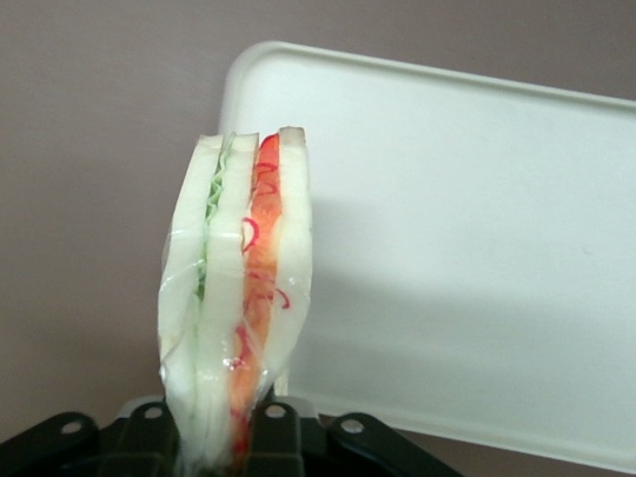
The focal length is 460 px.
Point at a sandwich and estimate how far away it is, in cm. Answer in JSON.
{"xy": [233, 295], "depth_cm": 13.4}
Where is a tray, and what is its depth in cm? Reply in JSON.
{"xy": [471, 247], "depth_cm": 33.4}
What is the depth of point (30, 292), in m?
0.365
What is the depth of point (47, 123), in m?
0.348
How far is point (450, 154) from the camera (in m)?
0.328
